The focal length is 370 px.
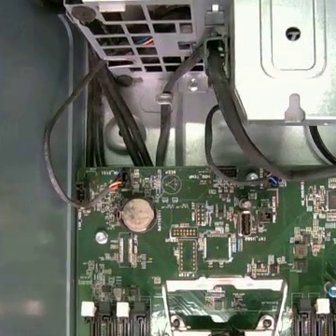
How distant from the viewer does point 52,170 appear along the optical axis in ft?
0.655

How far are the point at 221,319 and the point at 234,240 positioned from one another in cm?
4.9

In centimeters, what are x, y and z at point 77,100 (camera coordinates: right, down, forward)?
(-5.8, -4.3, 24.4)

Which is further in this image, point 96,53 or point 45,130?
point 96,53

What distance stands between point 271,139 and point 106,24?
124 mm

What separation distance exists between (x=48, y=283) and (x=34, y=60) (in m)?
0.117

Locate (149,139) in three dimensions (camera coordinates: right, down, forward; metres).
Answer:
(-0.012, -0.019, 0.253)

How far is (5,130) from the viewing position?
0.551 ft

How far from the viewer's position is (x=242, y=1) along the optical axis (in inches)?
6.09

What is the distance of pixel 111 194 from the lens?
235 mm

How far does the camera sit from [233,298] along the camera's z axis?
22.0cm

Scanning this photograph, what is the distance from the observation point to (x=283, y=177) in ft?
0.667

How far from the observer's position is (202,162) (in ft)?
0.804

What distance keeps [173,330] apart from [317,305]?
0.285 feet

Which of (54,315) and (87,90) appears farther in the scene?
(87,90)

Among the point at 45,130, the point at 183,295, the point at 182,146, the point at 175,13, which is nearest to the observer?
the point at 175,13

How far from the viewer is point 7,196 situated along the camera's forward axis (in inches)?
6.54
